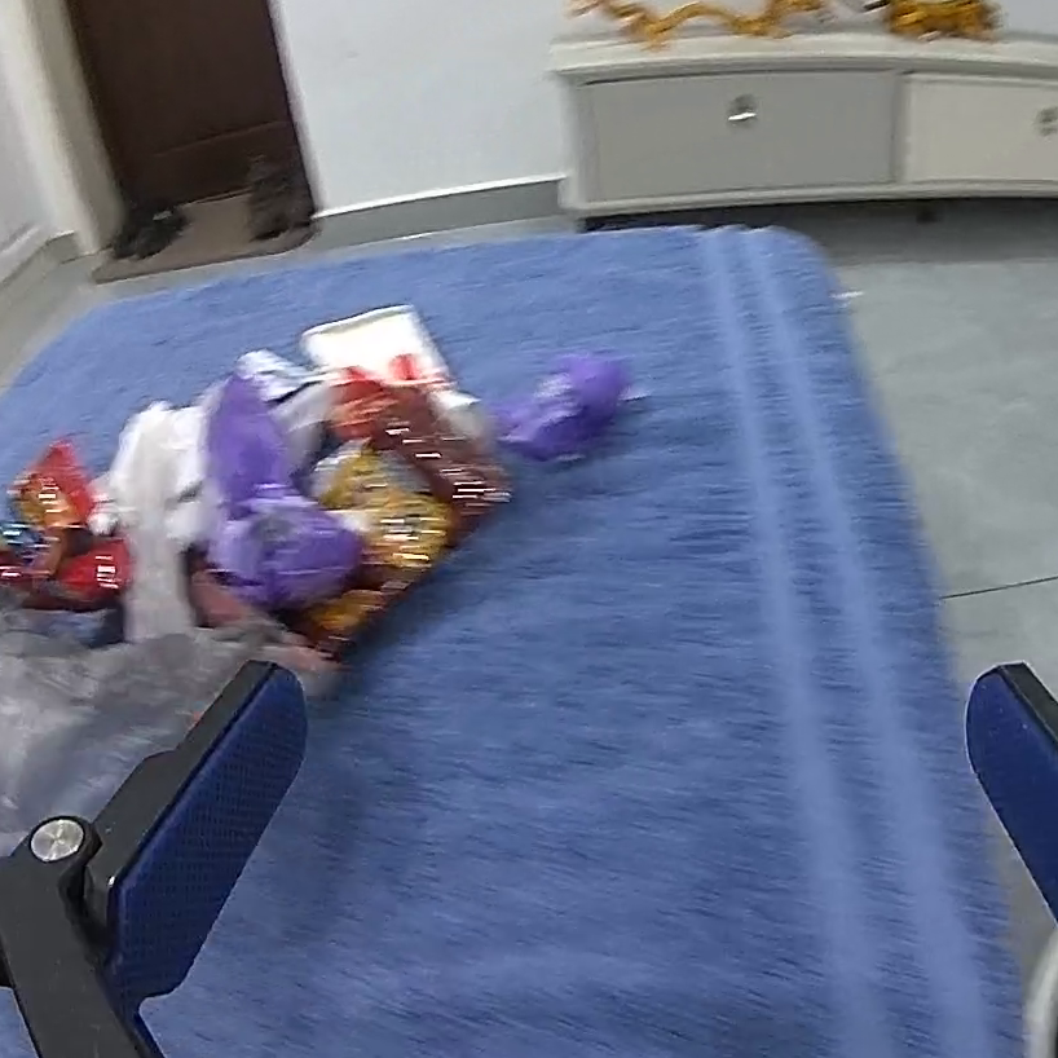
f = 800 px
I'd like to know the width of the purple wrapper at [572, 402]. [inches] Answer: Close to 1.4 in.
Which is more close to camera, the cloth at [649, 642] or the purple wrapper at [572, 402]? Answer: Going with the cloth.
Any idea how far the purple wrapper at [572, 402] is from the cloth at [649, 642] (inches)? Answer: Somewhere around 4.6 in.
